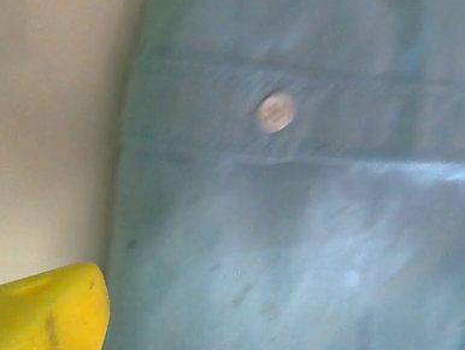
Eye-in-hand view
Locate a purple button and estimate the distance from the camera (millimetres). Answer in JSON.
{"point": null, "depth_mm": null}
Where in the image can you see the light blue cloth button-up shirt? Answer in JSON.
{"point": [362, 3]}
